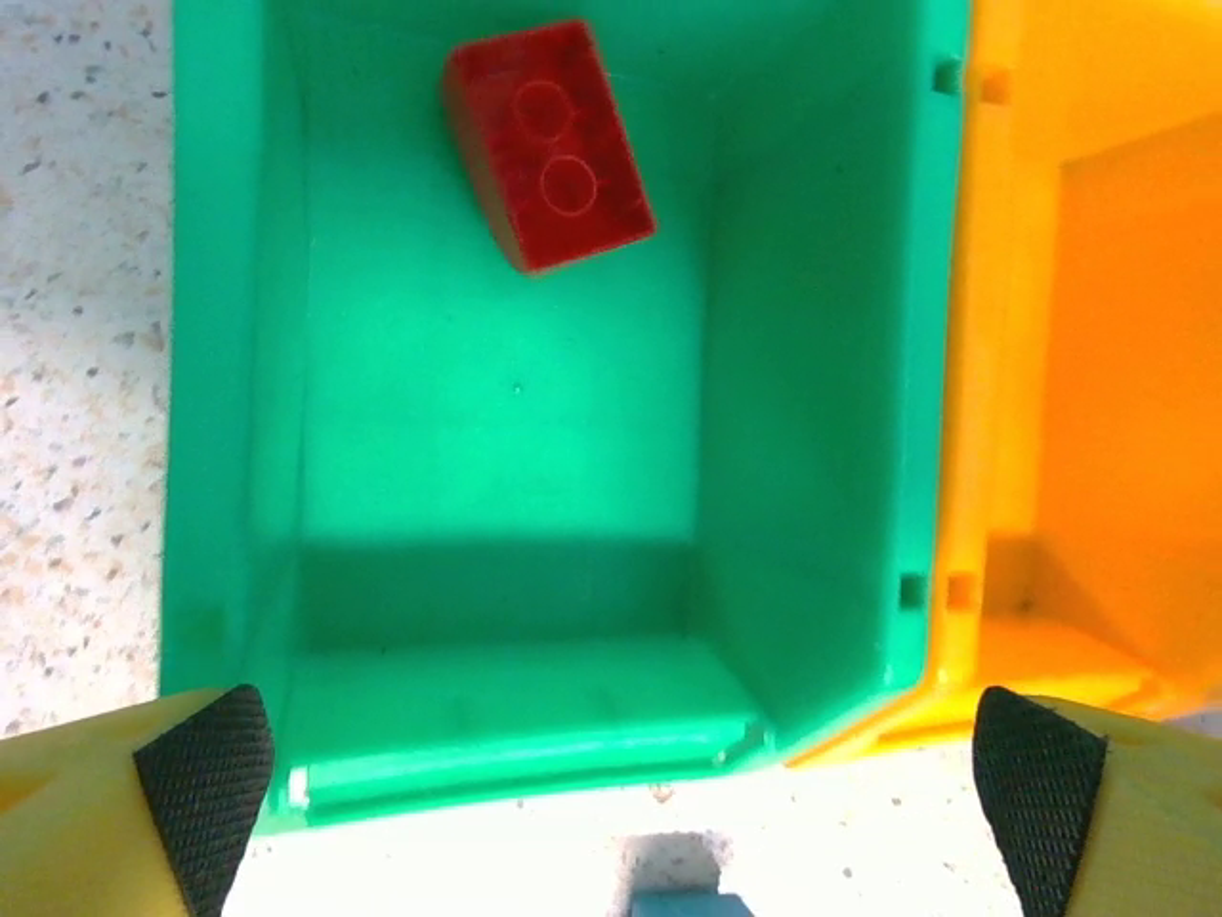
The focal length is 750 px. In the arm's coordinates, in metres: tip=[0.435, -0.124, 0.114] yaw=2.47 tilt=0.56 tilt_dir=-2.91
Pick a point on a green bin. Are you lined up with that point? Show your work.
Green bin: at (575, 526)
Where the gripper would land: (483, 580)
Offset right in the image ≈ 0.023 m
Offset up in the image ≈ 0.012 m
Image right, in the arm's axes = (cos(yaw), sin(yaw)) = (cos(2.47), sin(2.47)) = (-0.783, 0.622)
Image up, in the arm's axes = (-sin(yaw), cos(yaw)) = (-0.622, -0.783)
Move = offset right * image right + offset up * image up = 0.023 * (-0.783, 0.622) + 0.012 * (-0.622, -0.783) = (-0.025, 0.005) m
Target = tip + move = (0.435, -0.124) + (-0.025, 0.005) = (0.410, -0.119) m
Length of the move = sqrt((-0.025)^2 + 0.005^2) = 0.025 m
Lined up (within 0.02 m)? 0.025 >= 0.02, so no
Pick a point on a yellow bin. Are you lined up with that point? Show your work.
Yellow bin: at (1079, 526)
Where the gripper would land: (483, 580)
Offset right in the image ≈ 0.172 m
Offset up in the image ≈ 0.008 m
Image right, in the arm's axes = (cos(yaw), sin(yaw)) = (cos(2.47), sin(2.47)) = (-0.783, 0.622)
Image up, in the arm's axes = (-sin(yaw), cos(yaw)) = (-0.622, -0.783)
Move = offset right * image right + offset up * image up = 0.172 * (-0.783, 0.622) + 0.008 * (-0.622, -0.783) = (-0.140, 0.101) m
Target = tip + move = (0.435, -0.124) + (-0.140, 0.101) = (0.295, -0.023) m
Length of the move = sqrt((-0.140)^2 + 0.101^2) = 0.173 m
Lined up (within 0.02 m)? 0.173 >= 0.02, so no
